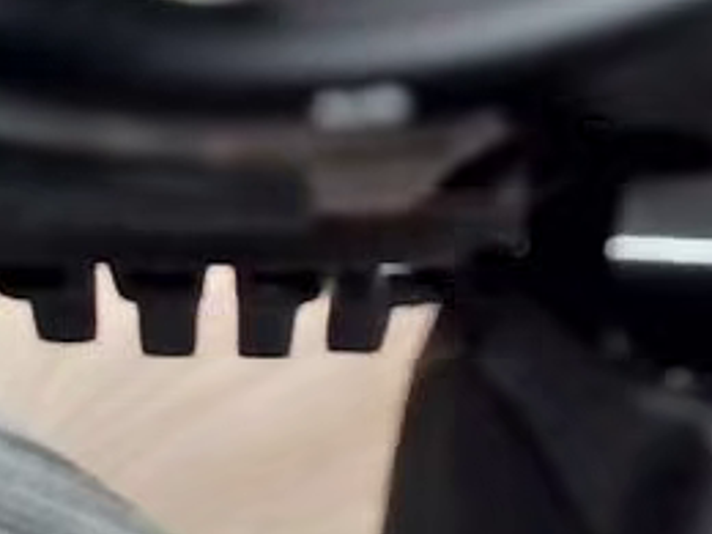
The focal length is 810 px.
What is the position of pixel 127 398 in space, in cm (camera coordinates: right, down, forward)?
(-12.1, 7.1, 41.5)

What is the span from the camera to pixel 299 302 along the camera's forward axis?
98mm

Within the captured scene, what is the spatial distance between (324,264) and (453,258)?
0.036ft

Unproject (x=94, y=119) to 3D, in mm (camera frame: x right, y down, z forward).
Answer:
(-17, -10, 53)

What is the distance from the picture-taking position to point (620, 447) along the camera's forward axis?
0.161 feet

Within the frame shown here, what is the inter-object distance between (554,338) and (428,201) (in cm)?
1.3

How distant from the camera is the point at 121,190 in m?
0.057

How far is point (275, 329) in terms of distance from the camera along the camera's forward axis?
106 mm

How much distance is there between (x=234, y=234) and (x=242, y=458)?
364 mm

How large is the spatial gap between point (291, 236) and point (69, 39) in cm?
2.3

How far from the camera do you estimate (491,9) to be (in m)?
0.052

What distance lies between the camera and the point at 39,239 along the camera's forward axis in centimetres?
6.5

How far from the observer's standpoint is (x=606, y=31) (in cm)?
5.4

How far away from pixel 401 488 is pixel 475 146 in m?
0.027

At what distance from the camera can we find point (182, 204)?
5.8 centimetres

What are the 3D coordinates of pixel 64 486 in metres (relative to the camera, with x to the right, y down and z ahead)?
(-0.222, 0.169, 0.584)

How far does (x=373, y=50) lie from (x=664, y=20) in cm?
1.8

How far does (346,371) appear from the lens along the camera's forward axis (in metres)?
0.314
